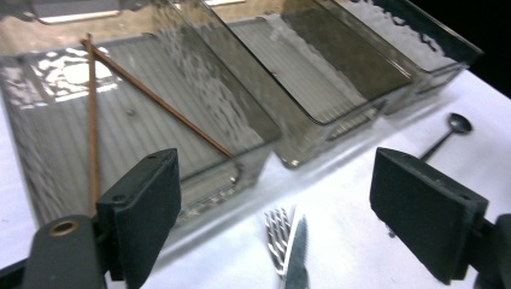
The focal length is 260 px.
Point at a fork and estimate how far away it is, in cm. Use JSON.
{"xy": [277, 223], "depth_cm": 23.5}
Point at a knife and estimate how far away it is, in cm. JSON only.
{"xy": [299, 236], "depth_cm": 23.2}
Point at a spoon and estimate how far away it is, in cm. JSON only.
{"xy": [460, 127], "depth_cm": 37.0}
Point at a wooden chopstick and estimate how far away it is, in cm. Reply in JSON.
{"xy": [104, 58], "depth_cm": 29.9}
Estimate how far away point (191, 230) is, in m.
0.215
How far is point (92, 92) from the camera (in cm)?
27.0
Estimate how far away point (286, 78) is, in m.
0.354
